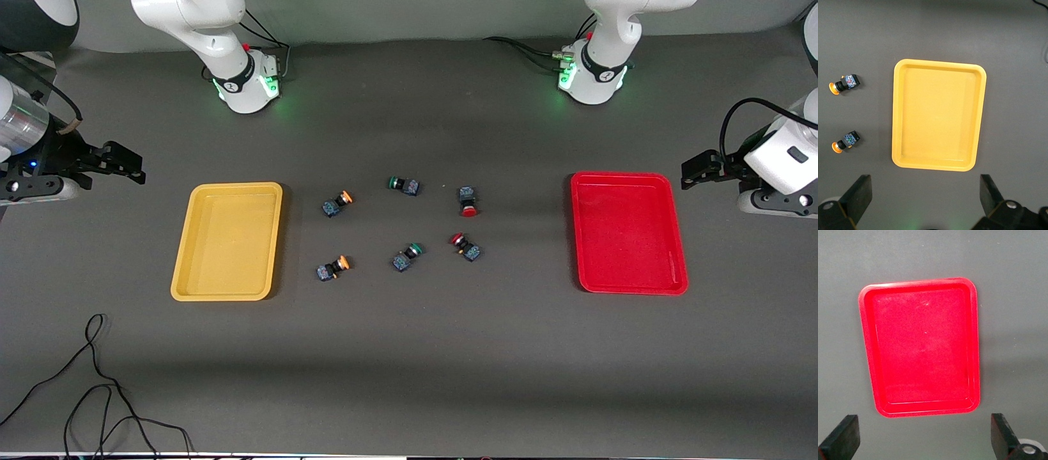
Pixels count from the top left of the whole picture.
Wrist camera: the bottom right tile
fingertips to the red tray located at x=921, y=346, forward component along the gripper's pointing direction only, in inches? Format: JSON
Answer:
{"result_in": 16}
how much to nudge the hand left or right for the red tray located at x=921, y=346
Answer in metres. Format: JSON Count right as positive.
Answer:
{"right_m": -0.04}
